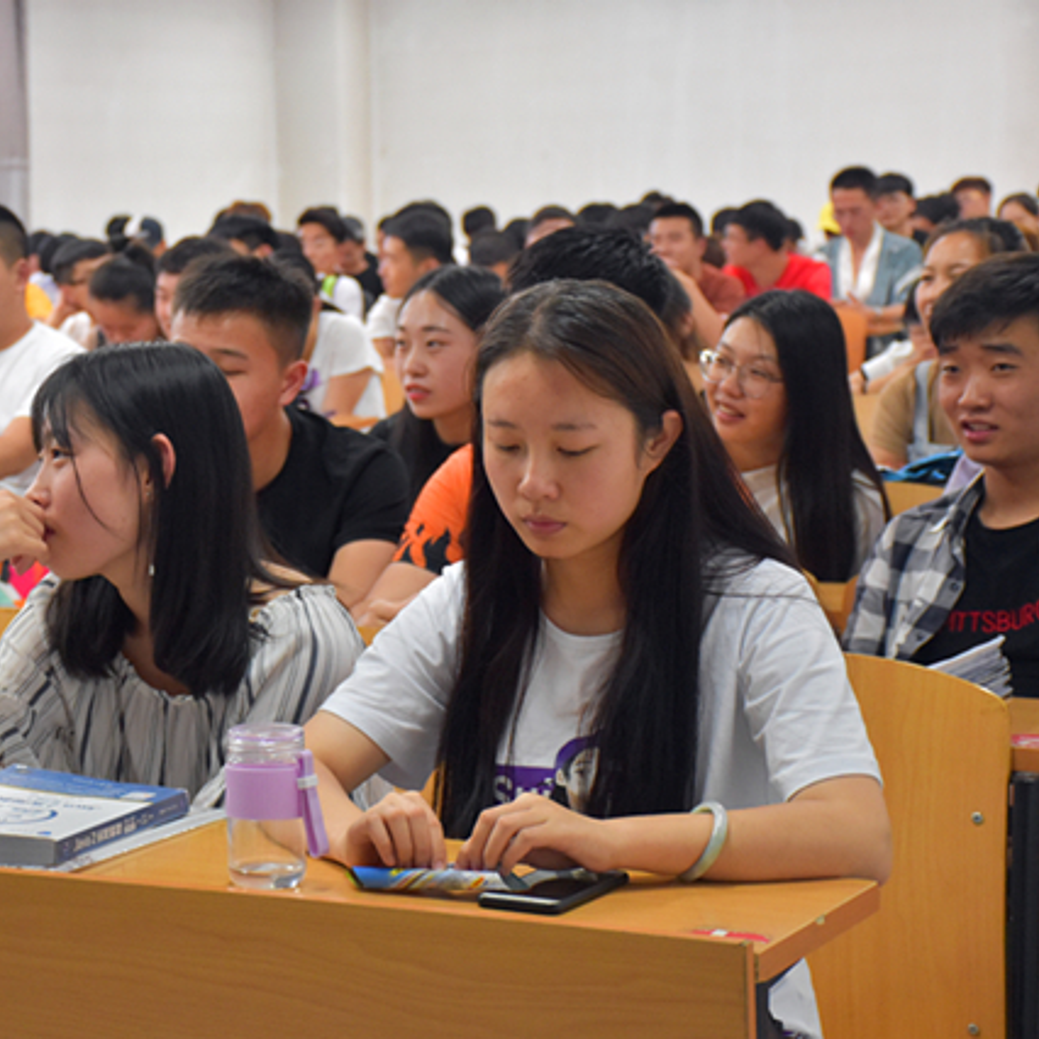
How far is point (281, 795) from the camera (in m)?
2.619
